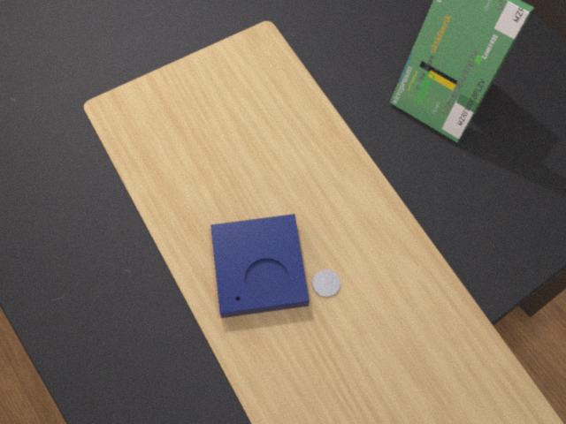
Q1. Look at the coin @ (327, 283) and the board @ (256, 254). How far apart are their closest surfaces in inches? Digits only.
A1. 0.2

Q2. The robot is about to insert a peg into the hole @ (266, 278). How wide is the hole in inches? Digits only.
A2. 1.5

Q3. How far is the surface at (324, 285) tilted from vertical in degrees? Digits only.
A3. 90

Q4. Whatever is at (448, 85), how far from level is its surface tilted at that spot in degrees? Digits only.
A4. 68

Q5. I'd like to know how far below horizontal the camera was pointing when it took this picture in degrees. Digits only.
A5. 65

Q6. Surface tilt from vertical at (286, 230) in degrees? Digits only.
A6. 90

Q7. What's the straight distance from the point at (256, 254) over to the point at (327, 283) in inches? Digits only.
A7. 2.7

